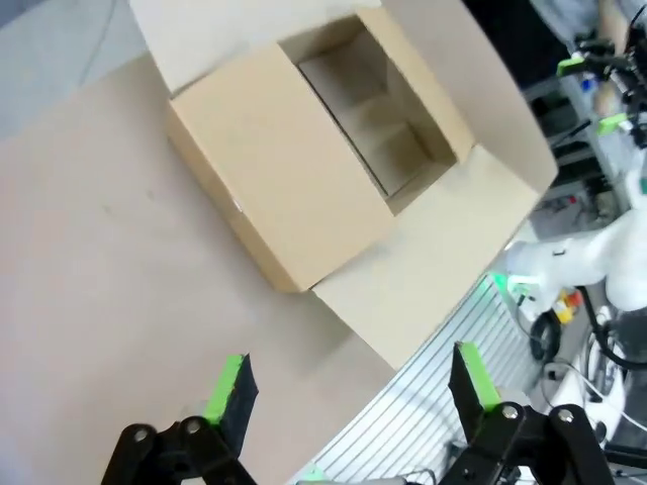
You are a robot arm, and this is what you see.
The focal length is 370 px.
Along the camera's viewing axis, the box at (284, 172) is 13.9 inches out.
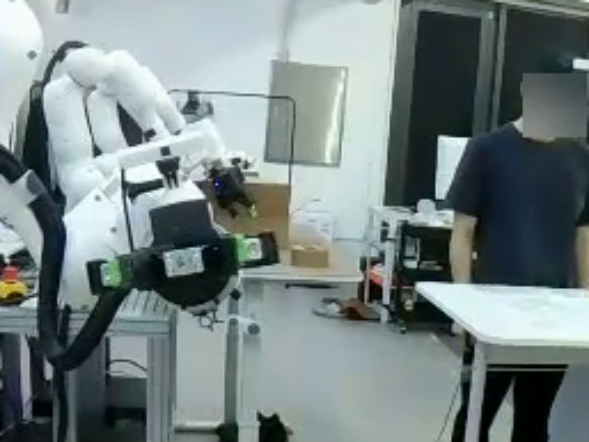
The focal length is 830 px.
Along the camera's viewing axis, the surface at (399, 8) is 193.7 inches out.
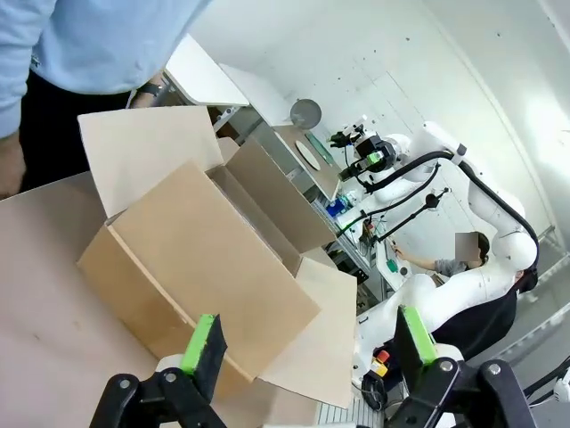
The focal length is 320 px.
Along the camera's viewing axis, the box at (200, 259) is 14.7 inches out.
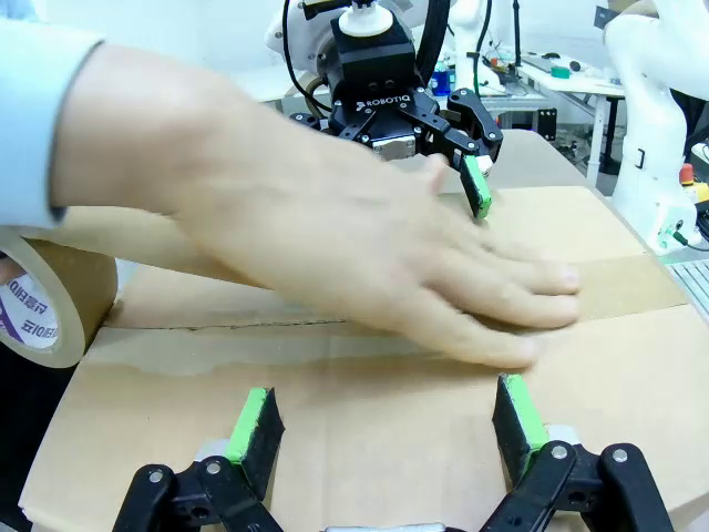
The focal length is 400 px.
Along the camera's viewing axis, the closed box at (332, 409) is 5.7 inches out.
